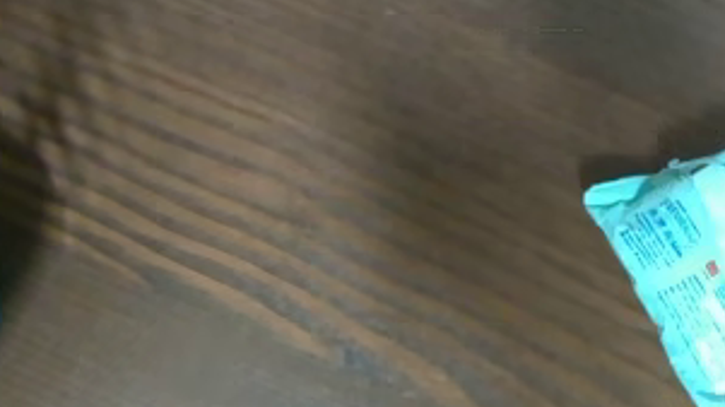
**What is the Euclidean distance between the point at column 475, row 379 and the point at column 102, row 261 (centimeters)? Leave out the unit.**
15

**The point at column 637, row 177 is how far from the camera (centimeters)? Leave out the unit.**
28

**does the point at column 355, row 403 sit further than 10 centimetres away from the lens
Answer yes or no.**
yes

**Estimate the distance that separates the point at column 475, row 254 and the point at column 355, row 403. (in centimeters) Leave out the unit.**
7

